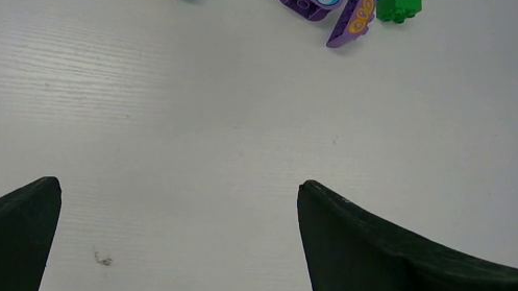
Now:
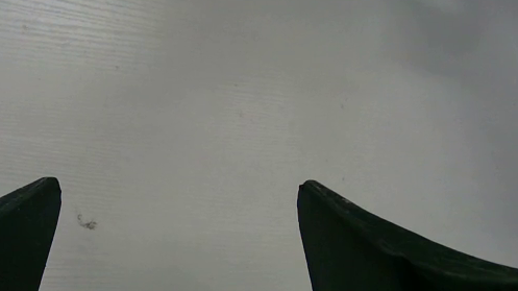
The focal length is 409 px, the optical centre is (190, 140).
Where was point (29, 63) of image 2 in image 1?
[50, 115]
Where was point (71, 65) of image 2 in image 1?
[87, 115]
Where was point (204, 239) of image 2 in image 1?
[214, 272]
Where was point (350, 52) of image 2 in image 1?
[336, 94]
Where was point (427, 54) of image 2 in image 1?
[407, 93]
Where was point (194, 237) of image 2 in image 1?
[204, 270]
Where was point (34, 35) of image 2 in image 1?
[55, 91]
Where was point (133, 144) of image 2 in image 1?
[144, 184]
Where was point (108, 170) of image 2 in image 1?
[122, 209]
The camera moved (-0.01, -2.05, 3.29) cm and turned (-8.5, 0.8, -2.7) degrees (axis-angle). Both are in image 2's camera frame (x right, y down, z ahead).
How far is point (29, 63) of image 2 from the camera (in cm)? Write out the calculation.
Match in image 1: (50, 115)
Lens distortion: small
With the camera's turn undone = (50, 115) rotated by (8.5, -0.8, 2.7) degrees = (43, 46)
Parallax in y = 46 - 63 = -17 px
Pixels from centre = 46 - 140 = -94 px
Depth = (focal length × move down - pixels from centre × move ahead) / parallax = (409 × (-2.05) - (-94) × 3.29) / (-17) = (-838.45 - (-309.26)) / (-17) = -529.19 / (-17) = 31.1 cm
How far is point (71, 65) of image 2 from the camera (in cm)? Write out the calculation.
Match in image 1: (87, 115)
Lens distortion: small
With the camera's turn undone = (87, 115) rotated by (8.5, -0.8, 2.7) degrees = (81, 48)
Parallax in y = 48 - 65 = -17 px
Pixels from centre = 48 - 140 = -92 px
Depth = (focal length × move down - pixels from centre × move ahead) / parallax = (409 × (-2.05) - (-92) × 3.29) / (-17) = (-838.45 - (-302.68)) / (-17) = -535.77 / (-17) = 31.5 cm
